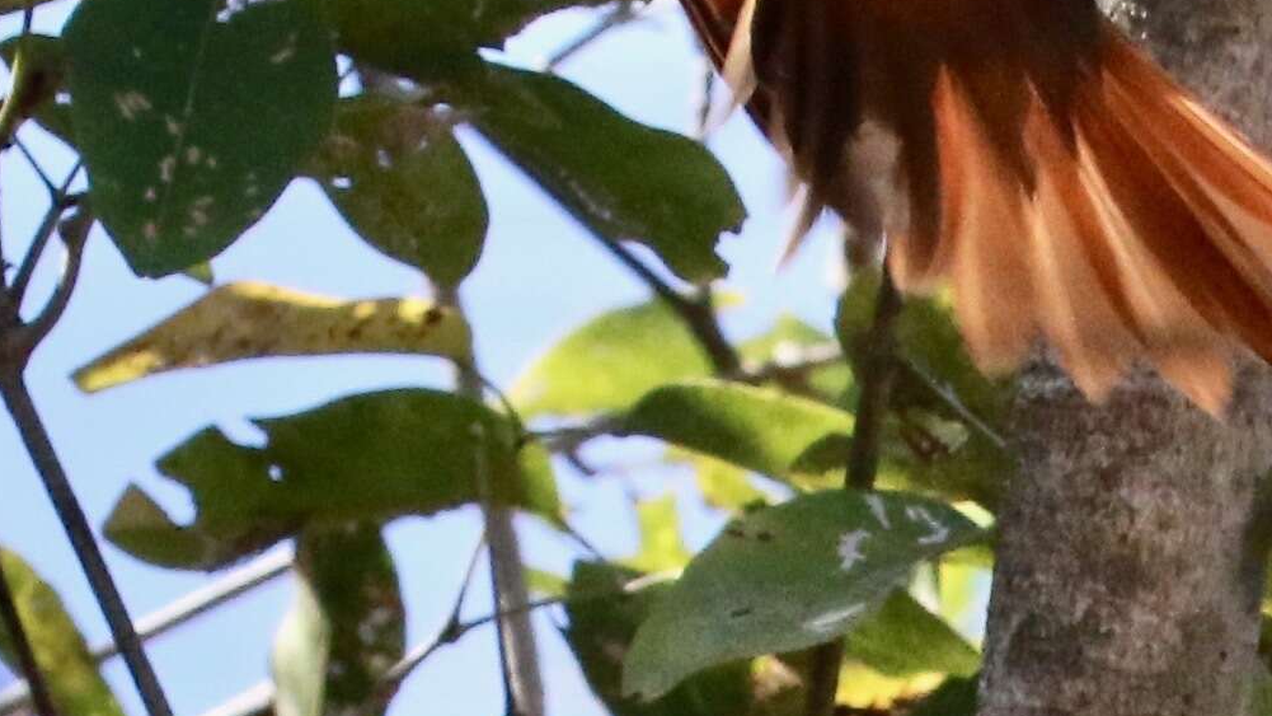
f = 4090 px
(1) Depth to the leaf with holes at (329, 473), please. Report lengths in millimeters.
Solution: 514 millimeters
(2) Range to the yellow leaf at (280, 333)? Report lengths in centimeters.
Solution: 51.0 centimeters
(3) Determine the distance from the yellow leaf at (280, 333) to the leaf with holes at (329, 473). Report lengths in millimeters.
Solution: 19 millimeters
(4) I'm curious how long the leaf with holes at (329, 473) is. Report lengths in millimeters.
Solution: 54 millimeters
